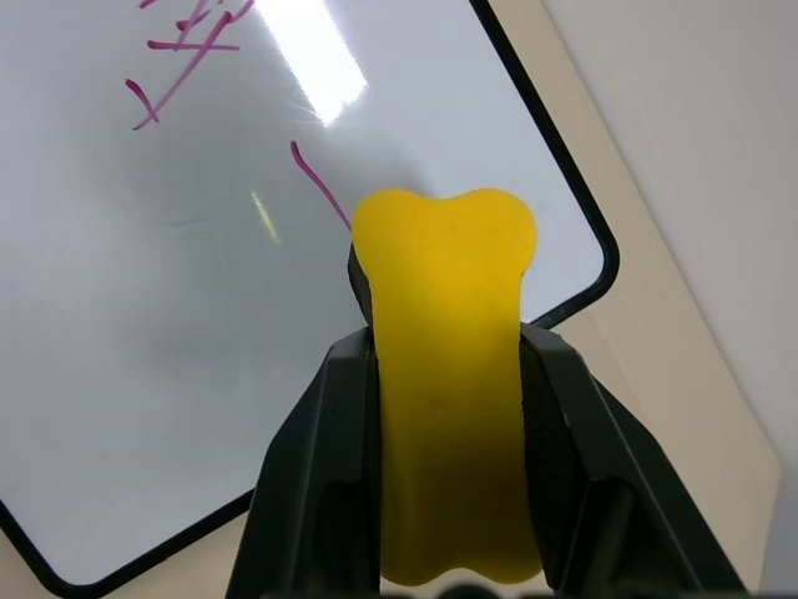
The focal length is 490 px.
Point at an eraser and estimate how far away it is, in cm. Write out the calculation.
Location: (449, 374)
Opposite edges: (444, 199), (449, 570)
Size in the image = sqrt((449 - 444)**2 + (570 - 199)**2) = 371 px
Physical size ~ 6.1 cm
Distance from the camera = focal length * physical size / size in the image = 490 * 6.1 / 371 = 8.1 cm
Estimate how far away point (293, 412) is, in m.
0.07
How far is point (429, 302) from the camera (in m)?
0.08
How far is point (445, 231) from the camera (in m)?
0.08
